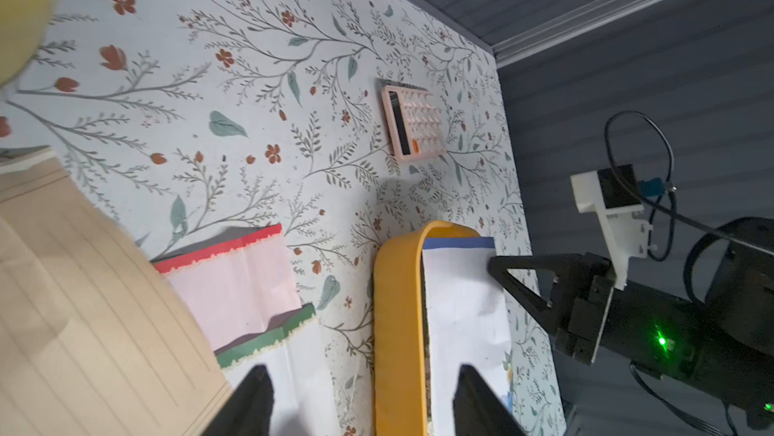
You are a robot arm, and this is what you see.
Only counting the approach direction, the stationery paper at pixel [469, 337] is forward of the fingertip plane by 7.1in.
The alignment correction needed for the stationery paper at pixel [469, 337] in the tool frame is 4.0in right and 7.6in down.
